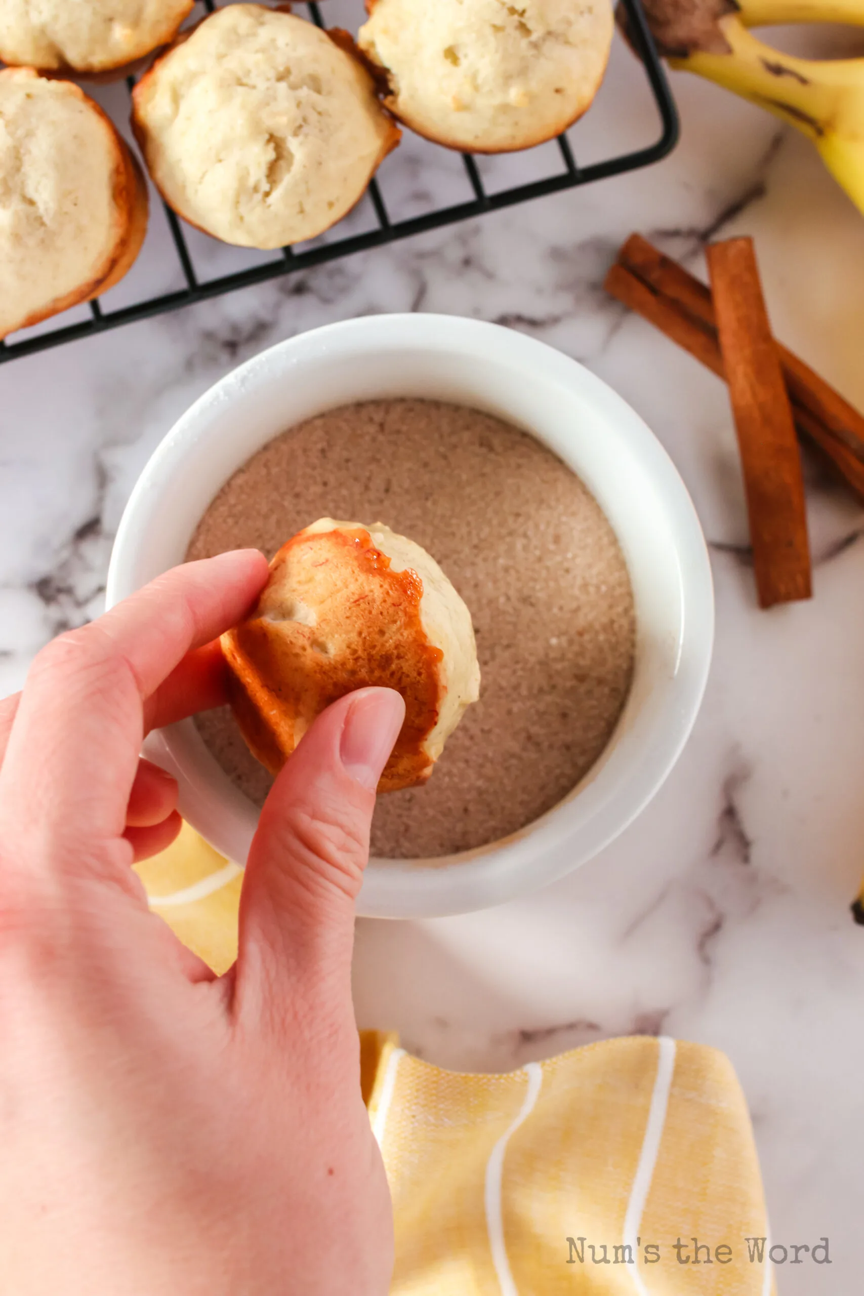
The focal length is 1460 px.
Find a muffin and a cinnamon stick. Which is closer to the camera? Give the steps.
Muffin: at (354, 644), depth ≈ 25.6 cm
Cinnamon stick: at (762, 425), depth ≈ 33.0 cm
Comparison: 25.6 < 33.0
Answer: muffin
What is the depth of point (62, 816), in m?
0.224
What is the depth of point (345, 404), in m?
0.313
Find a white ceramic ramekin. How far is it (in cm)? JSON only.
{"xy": [579, 445], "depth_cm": 30.1}
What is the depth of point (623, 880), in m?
0.341
